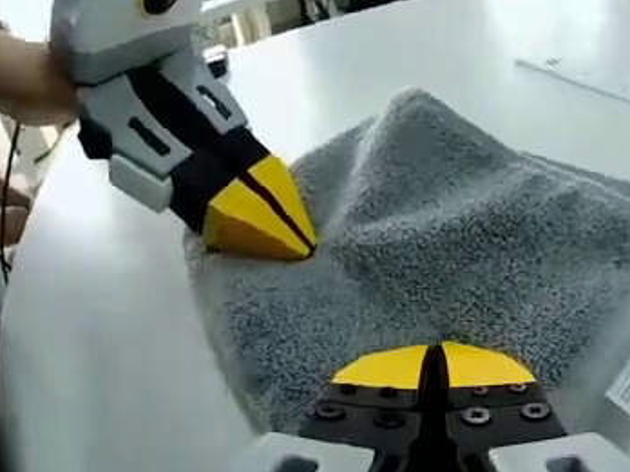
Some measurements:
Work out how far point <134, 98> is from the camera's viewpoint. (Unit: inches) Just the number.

6.4

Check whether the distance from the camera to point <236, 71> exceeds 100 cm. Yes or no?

No

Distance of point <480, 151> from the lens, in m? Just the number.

0.165

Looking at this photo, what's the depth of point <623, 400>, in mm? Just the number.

92

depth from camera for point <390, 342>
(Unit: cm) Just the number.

13.1

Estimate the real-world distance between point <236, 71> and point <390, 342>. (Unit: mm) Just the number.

501

